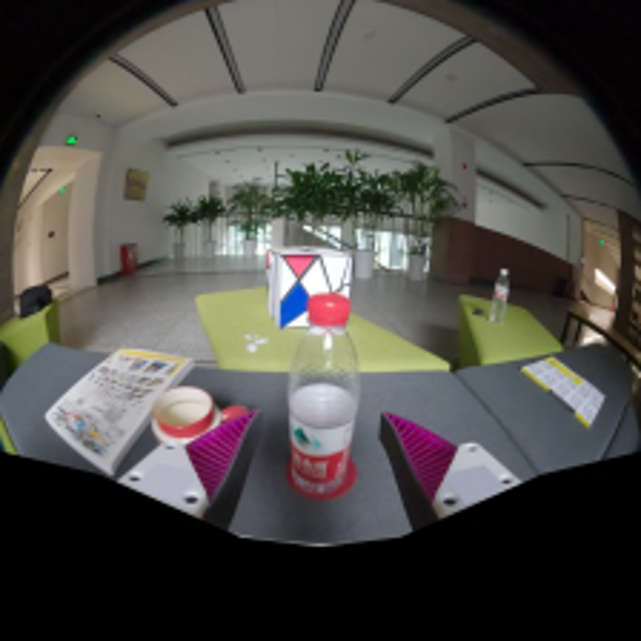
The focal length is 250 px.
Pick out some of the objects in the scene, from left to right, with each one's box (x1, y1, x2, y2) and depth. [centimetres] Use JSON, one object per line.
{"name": "red fire extinguisher box", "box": [120, 243, 137, 275], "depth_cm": 348.0}
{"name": "framed picture", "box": [123, 169, 149, 200], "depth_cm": 333.3}
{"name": "red and white cup", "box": [152, 386, 249, 446], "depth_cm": 23.8}
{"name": "potted plant", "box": [163, 197, 195, 260], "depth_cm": 480.7}
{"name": "green ottoman", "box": [195, 289, 449, 372], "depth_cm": 69.7}
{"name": "potted plant", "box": [195, 195, 226, 258], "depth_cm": 486.3}
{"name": "potted plant", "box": [229, 180, 269, 258], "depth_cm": 507.0}
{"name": "white patterned box", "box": [266, 246, 352, 329], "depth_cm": 65.0}
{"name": "potted plant", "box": [278, 163, 341, 238], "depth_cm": 306.4}
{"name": "red coaster", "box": [286, 458, 358, 501], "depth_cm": 26.9}
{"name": "plastic bottle", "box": [289, 295, 361, 498], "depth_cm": 18.8}
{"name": "potted plant", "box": [355, 169, 398, 278], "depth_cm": 327.2}
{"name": "potted plant", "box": [395, 163, 458, 280], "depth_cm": 325.1}
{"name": "green ottoman", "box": [458, 295, 564, 366], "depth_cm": 74.3}
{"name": "plastic bottle", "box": [489, 269, 509, 323], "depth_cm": 81.8}

